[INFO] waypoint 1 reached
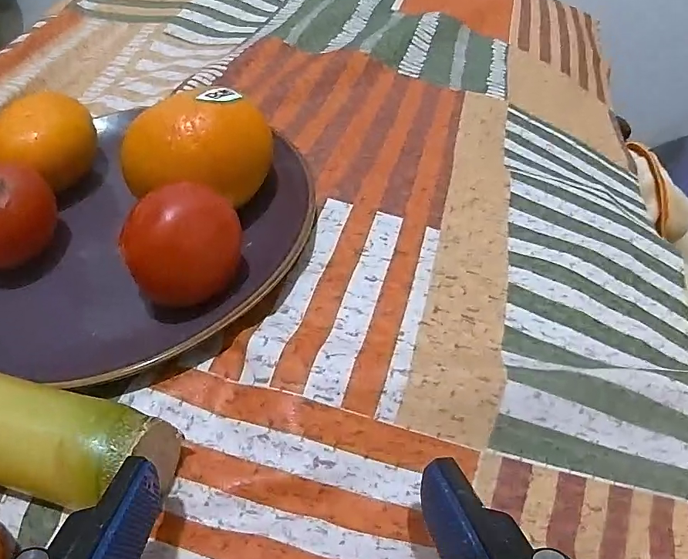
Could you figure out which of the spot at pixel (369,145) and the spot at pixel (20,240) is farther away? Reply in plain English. For the spot at pixel (369,145) versus the spot at pixel (20,240), the deeper object is the spot at pixel (369,145).
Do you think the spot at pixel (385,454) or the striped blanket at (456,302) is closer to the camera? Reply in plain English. Of the two, the spot at pixel (385,454) and the striped blanket at (456,302), the one nearest the camera is the spot at pixel (385,454).
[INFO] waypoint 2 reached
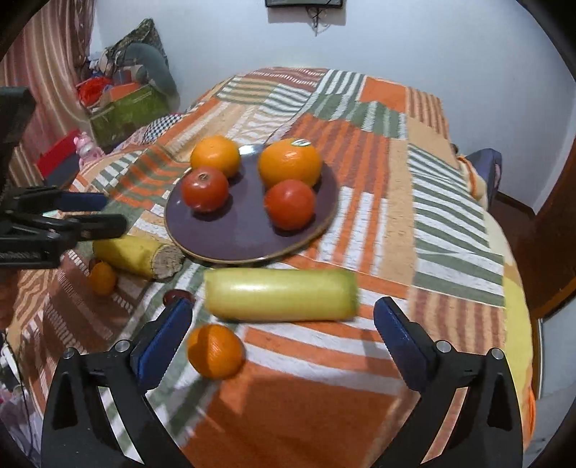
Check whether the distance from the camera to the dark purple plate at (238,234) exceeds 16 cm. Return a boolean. true
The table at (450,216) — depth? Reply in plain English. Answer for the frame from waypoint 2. From the lens, the table at (450,216) is about 21.4 cm away.
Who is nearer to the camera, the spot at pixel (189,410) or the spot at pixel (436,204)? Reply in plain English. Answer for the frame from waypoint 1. Of the spot at pixel (436,204) and the spot at pixel (189,410), the one nearer the lens is the spot at pixel (189,410).
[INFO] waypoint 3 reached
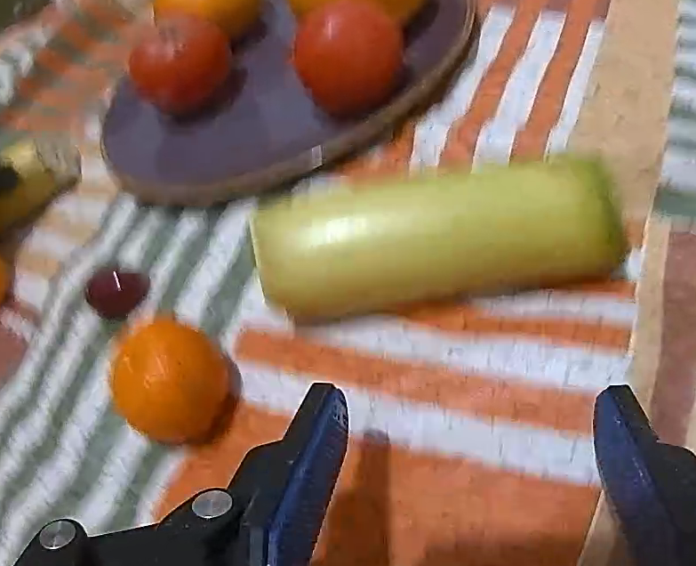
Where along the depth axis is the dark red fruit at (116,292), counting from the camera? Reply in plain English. From where the picture was taken, the dark red fruit at (116,292) is about 19.4 cm away.
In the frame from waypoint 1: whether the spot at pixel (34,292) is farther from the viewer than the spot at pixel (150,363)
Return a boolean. true
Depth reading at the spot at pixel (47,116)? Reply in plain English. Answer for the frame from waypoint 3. Relative to the camera, the spot at pixel (47,116) sits at a depth of 32.4 cm.
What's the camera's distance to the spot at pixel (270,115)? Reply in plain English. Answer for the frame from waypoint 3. Seen from the camera, the spot at pixel (270,115) lies at a depth of 23.8 cm.
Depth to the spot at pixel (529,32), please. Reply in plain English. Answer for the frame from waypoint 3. The spot at pixel (529,32) lies at roughly 21.8 cm from the camera.
